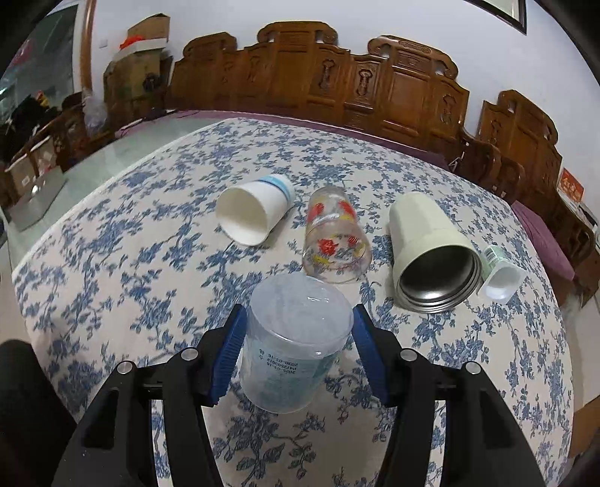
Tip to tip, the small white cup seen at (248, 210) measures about 95 mm.
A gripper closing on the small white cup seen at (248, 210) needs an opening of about 62 mm.
